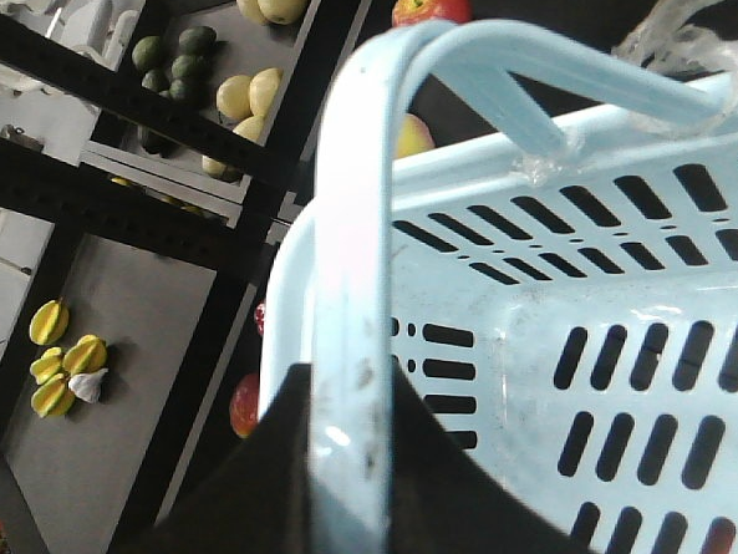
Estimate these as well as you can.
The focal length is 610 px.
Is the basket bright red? No, the basket is pale blue.
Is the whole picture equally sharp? No, the nearest part is blurry.
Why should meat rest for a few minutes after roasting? Resting helps the meat hold on to its juices when it is cut.
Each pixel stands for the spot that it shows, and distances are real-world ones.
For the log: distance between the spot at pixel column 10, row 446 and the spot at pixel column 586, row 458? roughly 56.2 inches
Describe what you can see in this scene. A pale blue plastic basket with slotted sides and a handle fills much of the view. Behind it, on grey and dark surfaces, are yellow, green and reddish items that look like fruit or vegetables. Some clear plastic is bunched up near the top right.
